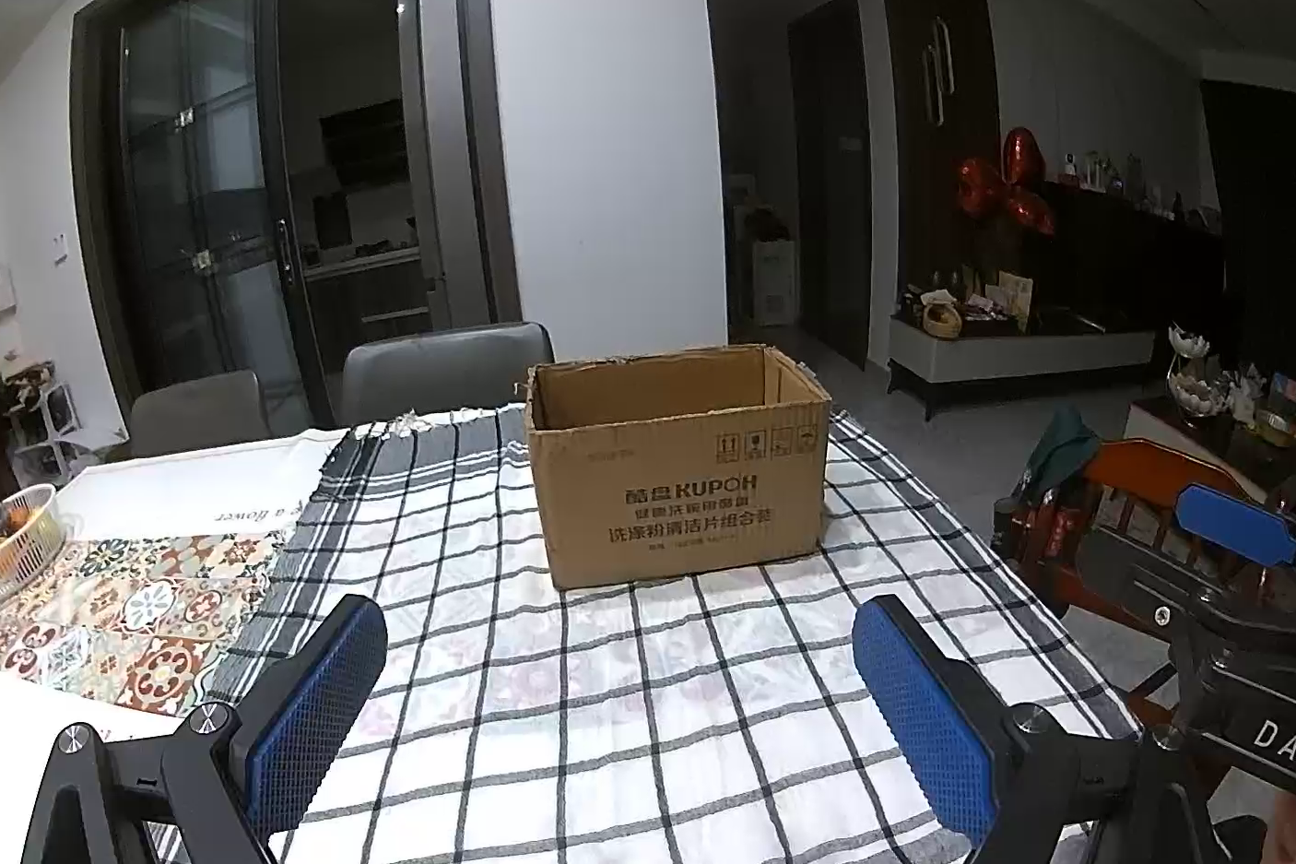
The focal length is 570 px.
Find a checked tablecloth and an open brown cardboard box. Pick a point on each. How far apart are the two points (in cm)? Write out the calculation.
Checked tablecloth: pixel (627, 734), depth ≈ 33.3 cm
Open brown cardboard box: pixel (679, 471), depth ≈ 42.3 cm
Offset in the image plane ≈ 17.2 cm
Depth offset = 42.3 − 33.3 = 9.0 cm
Total distance = √(offset in the image plane² + depth offset²) = √(17.2² + 9.0²) = 19.4 cm
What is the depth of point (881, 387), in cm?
266.2
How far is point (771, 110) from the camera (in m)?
3.314
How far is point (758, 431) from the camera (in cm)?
41.4
